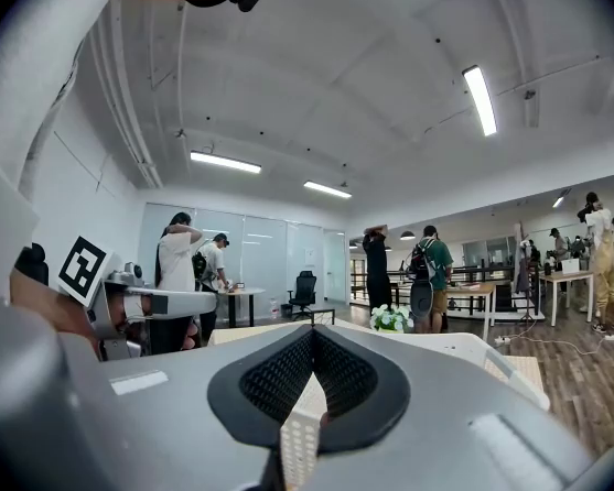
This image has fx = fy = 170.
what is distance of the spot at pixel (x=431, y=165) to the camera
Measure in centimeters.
The depth is 281.3cm.
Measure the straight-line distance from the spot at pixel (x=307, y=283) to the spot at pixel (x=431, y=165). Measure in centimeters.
The distance is about 379.2cm.
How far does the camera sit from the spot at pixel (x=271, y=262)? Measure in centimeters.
Around 370.3cm.
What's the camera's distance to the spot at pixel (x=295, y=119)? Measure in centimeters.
About 240.3cm from the camera.
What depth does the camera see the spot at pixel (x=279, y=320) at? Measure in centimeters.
Maybe 333.9cm.
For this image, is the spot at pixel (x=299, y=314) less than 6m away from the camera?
yes
